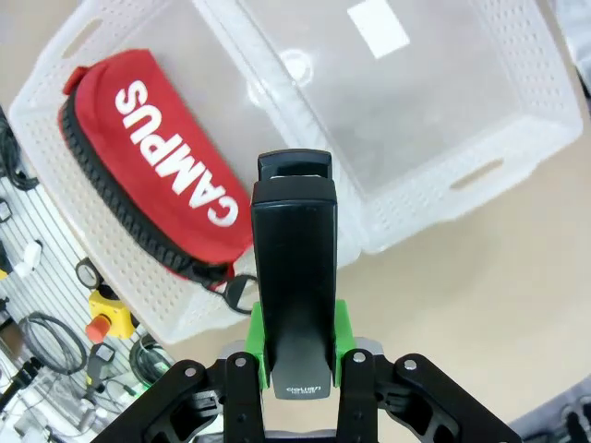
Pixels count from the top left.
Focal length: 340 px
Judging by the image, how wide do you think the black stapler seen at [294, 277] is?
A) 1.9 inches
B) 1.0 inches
B
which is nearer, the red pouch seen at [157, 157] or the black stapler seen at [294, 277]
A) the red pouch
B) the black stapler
B
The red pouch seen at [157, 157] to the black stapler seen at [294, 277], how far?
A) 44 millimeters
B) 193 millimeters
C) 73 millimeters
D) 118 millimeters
B
